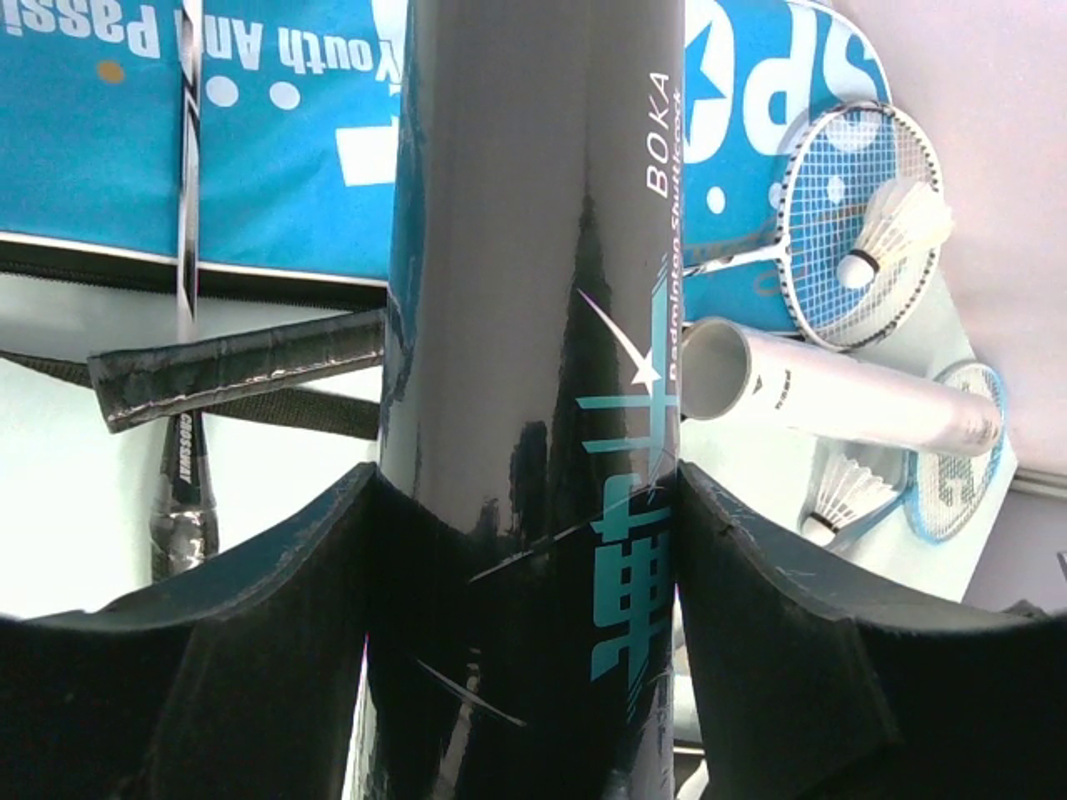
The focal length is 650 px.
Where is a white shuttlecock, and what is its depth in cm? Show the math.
Position in the image: (909, 215)
Endpoints: (870, 200), (902, 258)
Apparent span = √((902 − 870)² + (258 − 200)²) = 66 px
Actual span ≈ 5.2 cm
Depth = focal length × actual span ÷ apparent span = 650 × 5.2 ÷ 66 = 51.2 cm
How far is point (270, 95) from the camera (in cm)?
27.2
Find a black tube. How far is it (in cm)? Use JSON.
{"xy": [520, 650], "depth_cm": 11.2}
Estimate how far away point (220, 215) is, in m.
0.267
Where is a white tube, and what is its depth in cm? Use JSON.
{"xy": [742, 374], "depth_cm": 39.1}
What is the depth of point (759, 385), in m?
0.395
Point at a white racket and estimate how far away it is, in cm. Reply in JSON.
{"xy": [861, 145], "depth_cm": 51.5}
